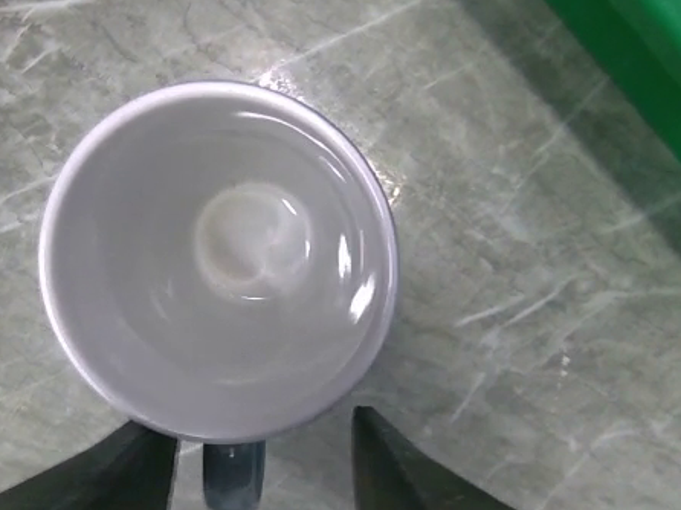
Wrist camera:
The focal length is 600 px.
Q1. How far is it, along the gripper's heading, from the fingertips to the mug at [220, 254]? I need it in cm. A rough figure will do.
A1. 2 centimeters.

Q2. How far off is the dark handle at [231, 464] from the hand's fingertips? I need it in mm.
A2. 14 millimeters.

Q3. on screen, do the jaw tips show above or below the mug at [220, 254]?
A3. Below.

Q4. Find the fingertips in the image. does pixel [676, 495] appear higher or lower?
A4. Lower.

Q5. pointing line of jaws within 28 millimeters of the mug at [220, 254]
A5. No.

